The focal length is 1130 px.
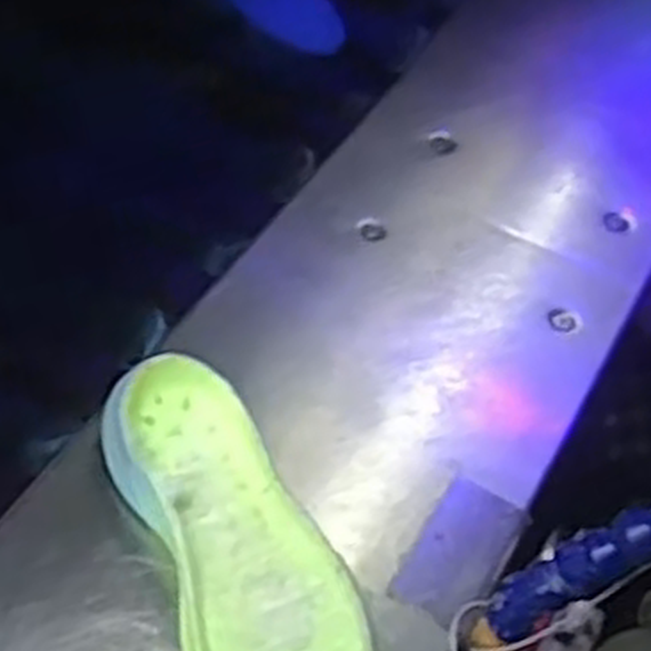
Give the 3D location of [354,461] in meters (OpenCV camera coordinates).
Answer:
(0.017, 0.078, 0.647)

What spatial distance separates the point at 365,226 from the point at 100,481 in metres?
0.260

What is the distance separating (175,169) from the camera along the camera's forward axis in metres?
0.886

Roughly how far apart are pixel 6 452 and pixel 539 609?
34.2cm

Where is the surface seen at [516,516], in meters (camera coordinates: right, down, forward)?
(0.107, 0.107, 0.634)

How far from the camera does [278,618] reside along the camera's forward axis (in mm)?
567

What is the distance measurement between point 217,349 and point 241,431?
91mm

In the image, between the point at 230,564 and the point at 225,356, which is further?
the point at 225,356

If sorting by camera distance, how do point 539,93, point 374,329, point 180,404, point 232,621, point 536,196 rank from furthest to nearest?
point 539,93
point 536,196
point 374,329
point 180,404
point 232,621

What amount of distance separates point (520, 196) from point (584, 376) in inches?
6.63

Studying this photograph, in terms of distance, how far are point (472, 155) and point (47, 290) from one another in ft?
1.062

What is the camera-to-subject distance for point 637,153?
2.855 feet

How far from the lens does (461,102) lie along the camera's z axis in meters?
0.877

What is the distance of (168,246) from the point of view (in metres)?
0.800

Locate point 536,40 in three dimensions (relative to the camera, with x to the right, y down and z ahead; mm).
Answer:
(190, -258, 1007)

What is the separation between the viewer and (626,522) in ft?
1.657

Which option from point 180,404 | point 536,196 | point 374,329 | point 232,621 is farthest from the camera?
point 536,196

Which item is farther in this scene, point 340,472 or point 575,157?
point 575,157

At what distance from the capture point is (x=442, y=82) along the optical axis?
88.8cm

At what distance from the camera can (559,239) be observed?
2.596ft

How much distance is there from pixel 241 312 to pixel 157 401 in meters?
0.110

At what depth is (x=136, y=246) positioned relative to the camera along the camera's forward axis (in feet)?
2.629

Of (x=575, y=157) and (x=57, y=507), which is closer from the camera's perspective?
(x=57, y=507)
